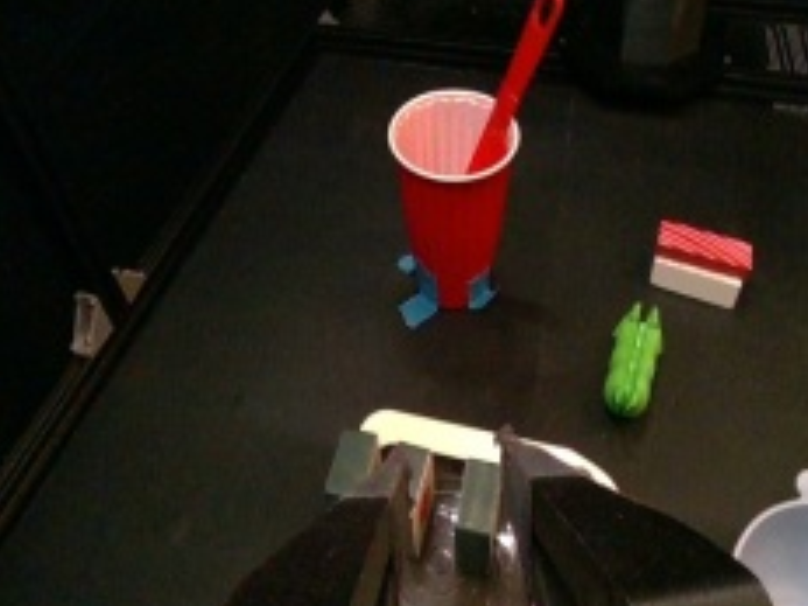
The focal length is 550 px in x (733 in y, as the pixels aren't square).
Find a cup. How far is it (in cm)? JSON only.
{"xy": [452, 187], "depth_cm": 39.4}
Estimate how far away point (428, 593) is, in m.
0.333
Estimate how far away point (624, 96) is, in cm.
62.8
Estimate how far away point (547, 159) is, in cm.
57.7
